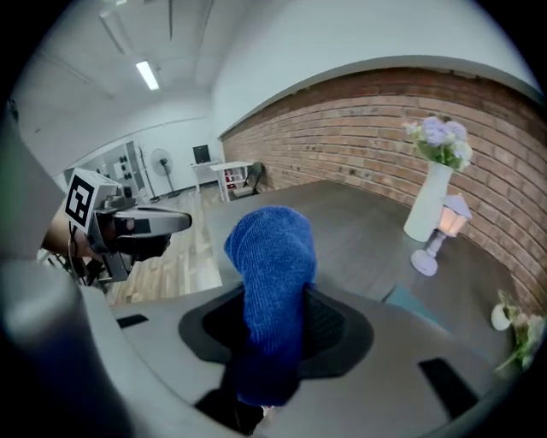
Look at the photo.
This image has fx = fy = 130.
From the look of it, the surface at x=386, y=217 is 39 cm from the camera.
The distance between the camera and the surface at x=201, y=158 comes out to 358 cm.
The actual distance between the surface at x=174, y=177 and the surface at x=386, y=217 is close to 533 cm.
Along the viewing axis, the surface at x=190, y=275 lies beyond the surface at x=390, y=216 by 67 cm.
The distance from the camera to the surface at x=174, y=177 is 369 cm.
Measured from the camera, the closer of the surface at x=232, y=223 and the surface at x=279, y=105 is the surface at x=232, y=223.
